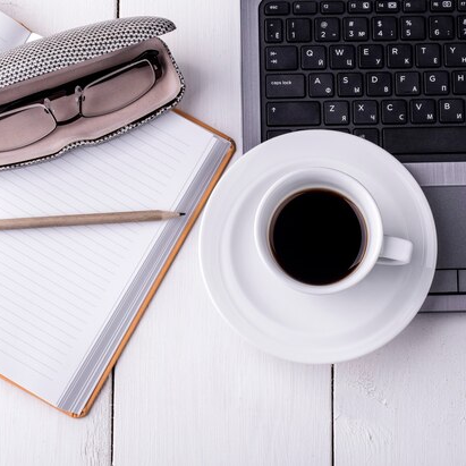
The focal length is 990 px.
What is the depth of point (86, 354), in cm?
66.6
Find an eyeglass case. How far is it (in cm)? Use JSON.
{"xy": [51, 74], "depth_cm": 66.2}
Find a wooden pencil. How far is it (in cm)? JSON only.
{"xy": [51, 221], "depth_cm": 66.4}
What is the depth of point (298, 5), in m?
0.660
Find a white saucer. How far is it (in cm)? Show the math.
Position in the image: (288, 305)
Opposite edges: (200, 233), (431, 276)
Apparent span = √((431 − 200)² + (276 − 233)²) = 235 px
Real span ≈ 15.2 cm
Distance = focal length × real span / apparent span = 990 × 15.2 / 235 = 64.0 cm
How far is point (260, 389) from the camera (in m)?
0.675
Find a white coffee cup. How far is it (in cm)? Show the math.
Position in the image: (364, 206)
Opposite edges: (261, 198), (411, 257)
Apparent span = √((411 − 261)² + (257 − 198)²) = 161 px
Real span ≈ 10.0 cm
Distance = focal length × real span / apparent span = 990 × 10.0 / 161 = 61.5 cm
